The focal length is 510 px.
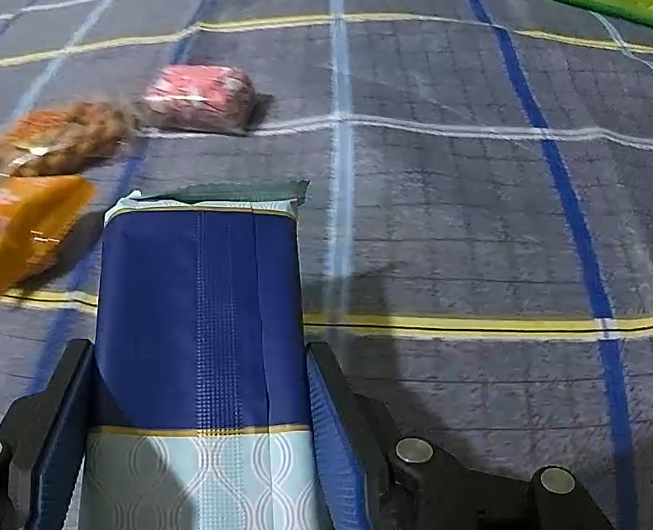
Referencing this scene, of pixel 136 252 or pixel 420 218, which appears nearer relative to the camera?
pixel 136 252

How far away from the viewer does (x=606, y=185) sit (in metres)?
0.213

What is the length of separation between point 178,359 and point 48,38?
0.371 m

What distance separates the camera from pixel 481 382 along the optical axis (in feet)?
0.534

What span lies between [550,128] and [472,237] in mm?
90

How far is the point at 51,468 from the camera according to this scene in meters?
0.071

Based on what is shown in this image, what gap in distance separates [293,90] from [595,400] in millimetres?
211

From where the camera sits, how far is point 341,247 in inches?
7.84

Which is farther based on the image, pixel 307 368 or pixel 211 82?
pixel 211 82

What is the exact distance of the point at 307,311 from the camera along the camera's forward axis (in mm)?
182

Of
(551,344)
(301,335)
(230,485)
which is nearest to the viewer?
(230,485)

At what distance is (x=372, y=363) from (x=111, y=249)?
0.093 meters

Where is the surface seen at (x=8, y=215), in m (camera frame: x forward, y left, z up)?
(0.172, 0.125, 0.018)

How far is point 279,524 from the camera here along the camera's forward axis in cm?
9.6

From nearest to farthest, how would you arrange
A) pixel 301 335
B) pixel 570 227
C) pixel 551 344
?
pixel 301 335 → pixel 551 344 → pixel 570 227

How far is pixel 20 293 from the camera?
189 millimetres

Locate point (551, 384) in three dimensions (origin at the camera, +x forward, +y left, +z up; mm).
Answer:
(160, -79, -41)

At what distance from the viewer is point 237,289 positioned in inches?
4.83

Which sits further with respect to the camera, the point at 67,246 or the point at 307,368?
the point at 67,246

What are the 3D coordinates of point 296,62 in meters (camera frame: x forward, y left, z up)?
(0.282, 0.014, 0.118)

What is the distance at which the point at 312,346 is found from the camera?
0.121 meters

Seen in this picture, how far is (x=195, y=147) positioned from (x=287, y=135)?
1.81 inches

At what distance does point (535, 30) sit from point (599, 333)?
22.4cm
